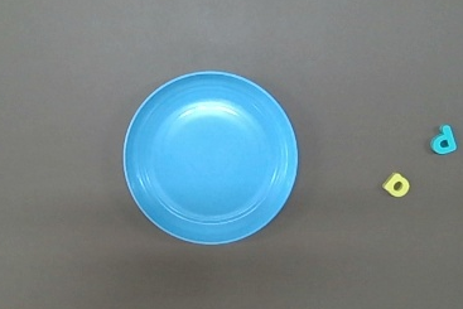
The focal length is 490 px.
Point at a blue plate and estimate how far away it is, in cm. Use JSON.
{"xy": [208, 146], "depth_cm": 57.2}
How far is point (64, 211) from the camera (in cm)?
59.1
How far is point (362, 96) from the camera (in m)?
0.567
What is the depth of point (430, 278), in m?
0.581
